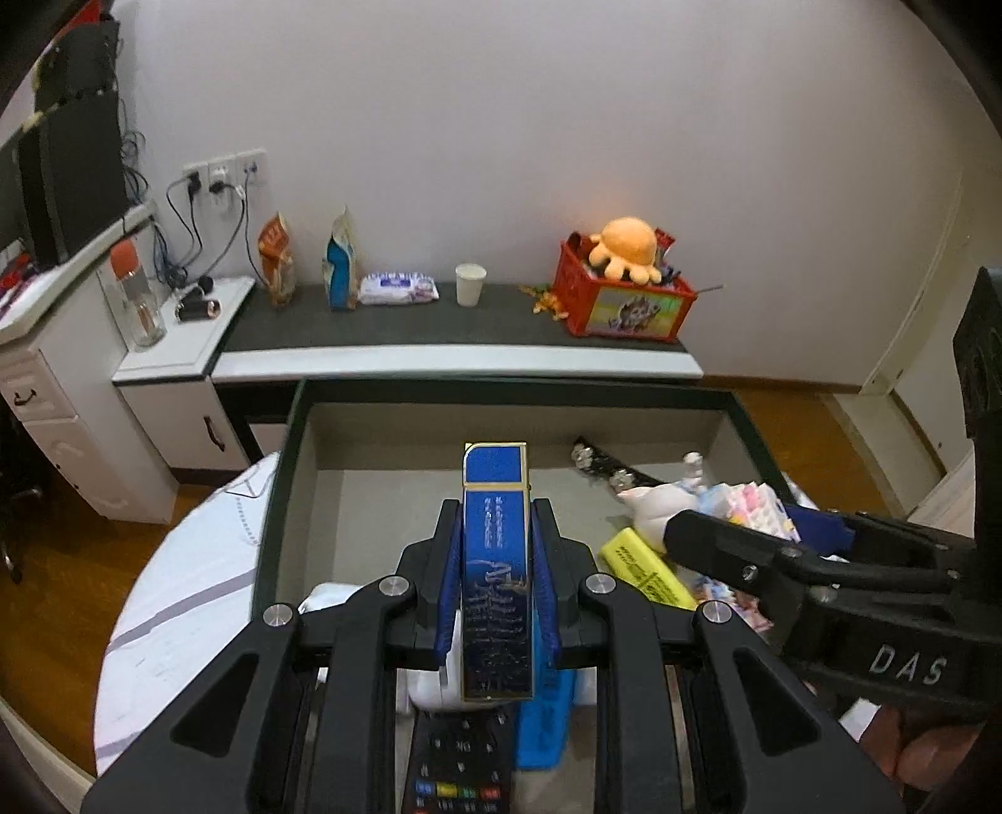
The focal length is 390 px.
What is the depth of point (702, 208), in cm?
91.4
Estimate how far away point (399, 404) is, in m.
0.204
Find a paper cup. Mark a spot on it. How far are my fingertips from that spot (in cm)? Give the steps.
Where the fingertips would meet: pixel (491, 512), depth ≈ 13.1 cm
Paper cup: pixel (471, 275), depth ≈ 87.3 cm
Forward = object depth − fingertip depth = 87.3 − 13.1 = 74.2 cm
Right of the fingertips ≈ -4.8 cm
Down from the fingertips ≈ -35.7 cm
Straight-line distance = √(forward² + right² + down²) = √(74.2² + (-4.8)² + (-35.7)²) = 82.5 cm
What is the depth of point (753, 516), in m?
0.105
